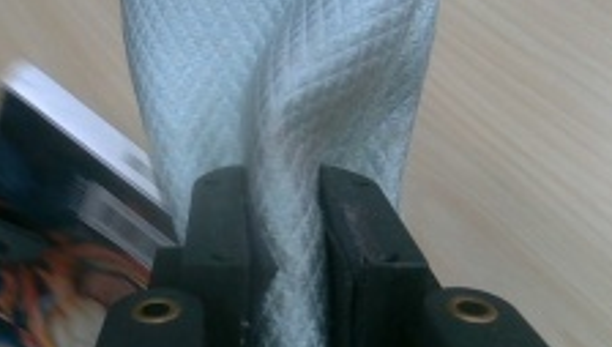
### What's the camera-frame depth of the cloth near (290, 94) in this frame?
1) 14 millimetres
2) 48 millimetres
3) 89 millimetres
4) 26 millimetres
3) 89 millimetres

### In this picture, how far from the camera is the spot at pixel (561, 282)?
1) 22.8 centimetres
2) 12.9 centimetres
1) 22.8 centimetres

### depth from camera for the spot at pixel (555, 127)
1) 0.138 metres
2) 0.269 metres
2) 0.269 metres

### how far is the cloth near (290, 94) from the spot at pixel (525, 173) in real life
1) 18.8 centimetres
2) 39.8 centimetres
1) 18.8 centimetres

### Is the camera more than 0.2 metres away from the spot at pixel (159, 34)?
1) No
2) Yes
1) No

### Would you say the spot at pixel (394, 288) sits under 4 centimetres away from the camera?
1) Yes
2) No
2) No

